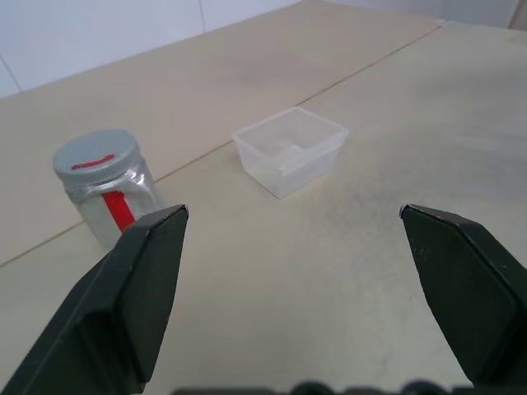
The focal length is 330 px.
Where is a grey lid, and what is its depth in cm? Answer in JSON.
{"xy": [101, 155], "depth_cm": 19.2}
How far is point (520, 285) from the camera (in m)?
0.061
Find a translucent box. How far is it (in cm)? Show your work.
Pixel: (291, 147)
Opposite edges: (245, 171), (341, 126)
Apparent size = √((341 - 245)² + (171 - 126)²) = 106 px
Real size ≈ 10.4 cm
Depth = focal length × real size / apparent size = 330 × 10.4 / 106 = 32.4 cm
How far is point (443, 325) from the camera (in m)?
0.080
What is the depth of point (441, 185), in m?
0.302
